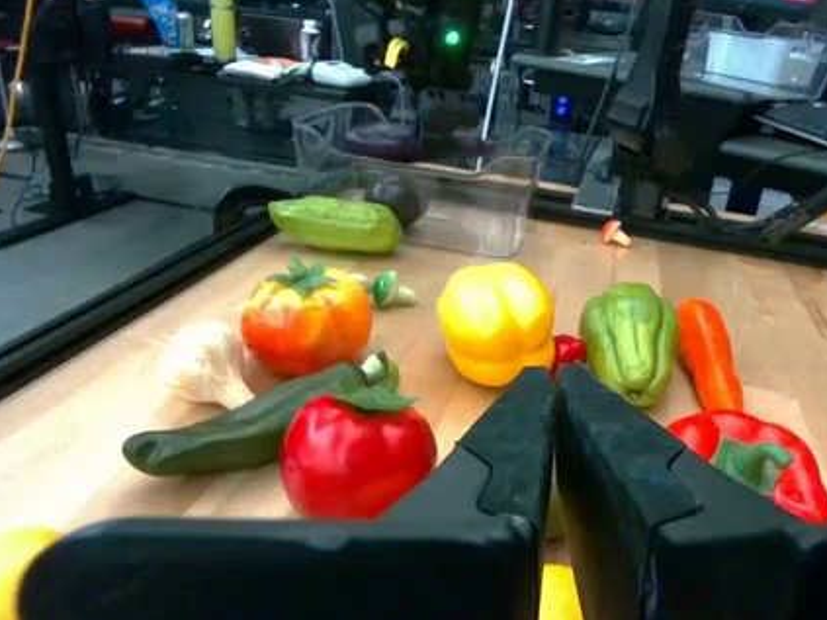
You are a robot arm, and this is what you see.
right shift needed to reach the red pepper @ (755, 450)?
Yes
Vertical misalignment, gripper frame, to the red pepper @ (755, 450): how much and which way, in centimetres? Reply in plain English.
Should be 10.3 centimeters down.
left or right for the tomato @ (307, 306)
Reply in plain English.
From what I can see, left.
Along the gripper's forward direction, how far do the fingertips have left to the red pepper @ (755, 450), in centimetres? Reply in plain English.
12.9 centimeters or so.
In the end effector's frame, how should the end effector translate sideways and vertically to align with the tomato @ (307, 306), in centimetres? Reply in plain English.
To center the tomato @ (307, 306) on the tool axis, the gripper moves 12.9 centimeters to the left and 9.3 centimeters down.
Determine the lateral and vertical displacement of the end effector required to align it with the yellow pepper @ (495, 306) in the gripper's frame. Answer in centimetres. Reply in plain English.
It's 1.3 centimeters to the left and 9.9 centimeters down.
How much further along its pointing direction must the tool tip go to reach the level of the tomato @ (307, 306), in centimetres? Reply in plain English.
26.5 centimeters forward.
